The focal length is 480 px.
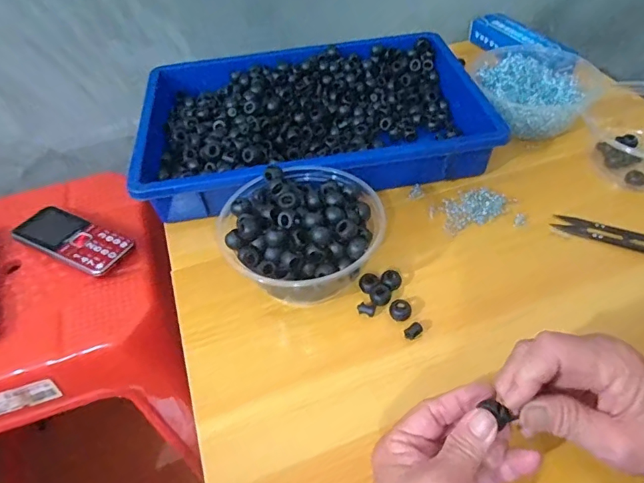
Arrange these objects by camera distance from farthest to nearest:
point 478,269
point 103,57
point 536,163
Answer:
point 103,57, point 536,163, point 478,269

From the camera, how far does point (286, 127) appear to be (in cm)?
53.6

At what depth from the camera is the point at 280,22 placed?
61.0cm

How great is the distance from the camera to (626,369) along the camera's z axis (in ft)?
0.79

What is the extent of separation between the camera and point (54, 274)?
49.0 cm

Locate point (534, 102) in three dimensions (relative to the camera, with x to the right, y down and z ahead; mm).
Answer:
(239, -156, 525)

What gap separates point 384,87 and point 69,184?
1.339ft

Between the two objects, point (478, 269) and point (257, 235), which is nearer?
point (257, 235)

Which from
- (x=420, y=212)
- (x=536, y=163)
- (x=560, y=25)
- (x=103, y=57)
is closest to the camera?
(x=420, y=212)

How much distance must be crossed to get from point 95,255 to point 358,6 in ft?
1.46

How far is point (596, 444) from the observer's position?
0.24m

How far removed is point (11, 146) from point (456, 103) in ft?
1.81

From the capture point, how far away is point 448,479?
244 millimetres

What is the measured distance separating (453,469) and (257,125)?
1.272 feet

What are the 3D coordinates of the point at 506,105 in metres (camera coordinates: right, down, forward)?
(0.205, -0.151, 0.521)

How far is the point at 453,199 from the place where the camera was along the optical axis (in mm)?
472

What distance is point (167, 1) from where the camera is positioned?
563mm

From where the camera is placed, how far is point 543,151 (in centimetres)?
53.2

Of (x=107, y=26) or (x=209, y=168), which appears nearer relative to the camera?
(x=209, y=168)

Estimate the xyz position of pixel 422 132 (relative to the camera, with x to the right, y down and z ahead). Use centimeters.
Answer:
(11.8, -12.7, 54.9)

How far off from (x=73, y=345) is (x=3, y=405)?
0.293 ft

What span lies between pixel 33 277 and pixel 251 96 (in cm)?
29.6

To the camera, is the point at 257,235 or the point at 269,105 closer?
the point at 257,235
